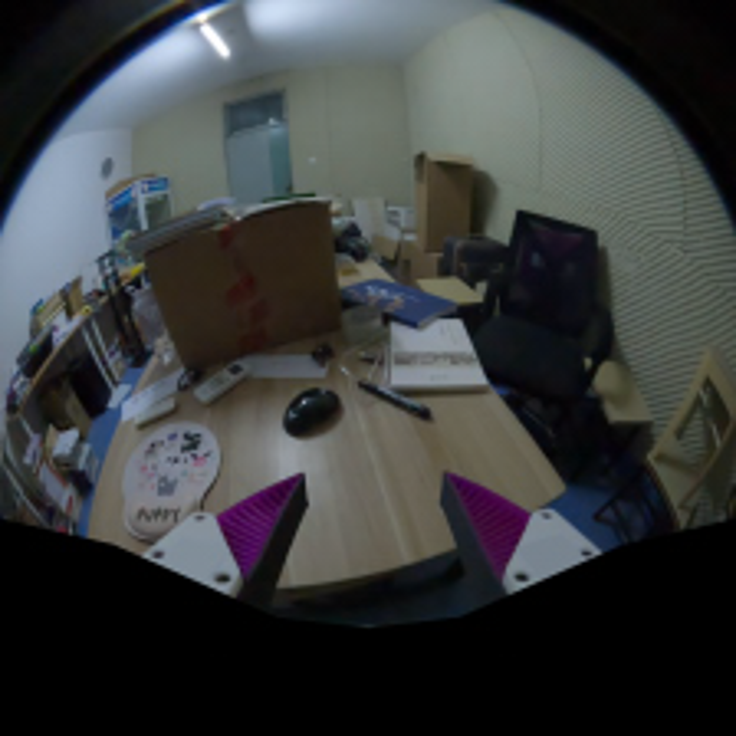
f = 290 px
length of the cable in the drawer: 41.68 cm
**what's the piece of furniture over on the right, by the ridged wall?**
a black office chair

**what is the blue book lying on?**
the wooden desk

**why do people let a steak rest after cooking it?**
resting lets the juices settle back into the meat so fewer run out when you cut it.

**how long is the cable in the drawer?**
41.68 cm

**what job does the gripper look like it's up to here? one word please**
tidying

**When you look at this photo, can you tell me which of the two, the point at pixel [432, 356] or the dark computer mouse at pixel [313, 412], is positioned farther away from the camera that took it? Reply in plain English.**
The farther one is the point at pixel [432, 356].

